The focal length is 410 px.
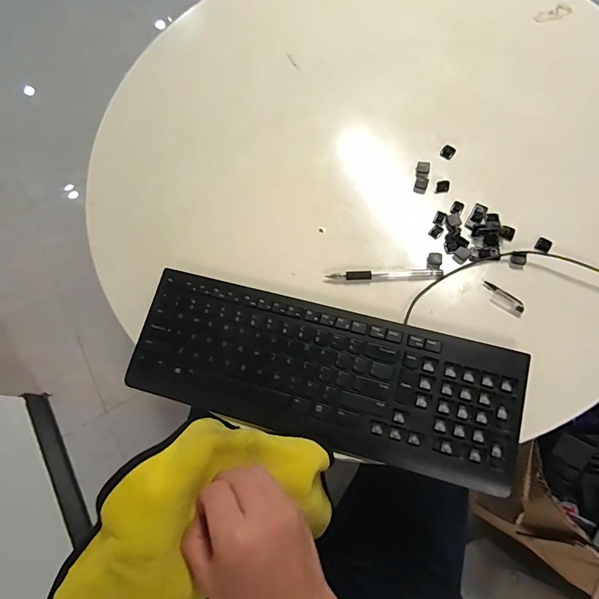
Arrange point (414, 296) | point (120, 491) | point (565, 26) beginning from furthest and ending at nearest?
point (565, 26) → point (414, 296) → point (120, 491)

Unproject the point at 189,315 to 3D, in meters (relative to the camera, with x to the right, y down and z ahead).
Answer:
(-0.128, 0.019, 0.480)

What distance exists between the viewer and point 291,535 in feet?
0.992

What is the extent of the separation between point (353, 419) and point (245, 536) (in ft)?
0.585

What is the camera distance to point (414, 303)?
473 mm

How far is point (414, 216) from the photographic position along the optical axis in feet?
1.672

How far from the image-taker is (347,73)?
601 millimetres

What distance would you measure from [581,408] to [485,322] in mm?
124

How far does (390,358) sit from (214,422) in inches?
7.58

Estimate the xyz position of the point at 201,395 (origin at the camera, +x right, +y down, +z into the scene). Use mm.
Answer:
(-107, 104, 449)

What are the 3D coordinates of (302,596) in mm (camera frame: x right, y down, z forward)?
(2, 209, 290)

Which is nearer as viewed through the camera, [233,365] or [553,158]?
[233,365]

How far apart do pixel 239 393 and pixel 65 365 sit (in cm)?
99.0

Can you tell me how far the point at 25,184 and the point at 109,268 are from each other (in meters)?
1.212

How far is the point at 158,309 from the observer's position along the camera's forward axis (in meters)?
0.486

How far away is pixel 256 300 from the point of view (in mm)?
477

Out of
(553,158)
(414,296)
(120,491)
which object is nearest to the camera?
(120,491)

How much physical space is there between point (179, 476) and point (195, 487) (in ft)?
0.054

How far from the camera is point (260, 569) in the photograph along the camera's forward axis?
282mm

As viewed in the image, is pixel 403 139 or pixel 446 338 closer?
pixel 446 338

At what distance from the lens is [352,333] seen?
1.487 ft

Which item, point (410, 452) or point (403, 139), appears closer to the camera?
point (410, 452)

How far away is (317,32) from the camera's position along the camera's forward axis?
631mm
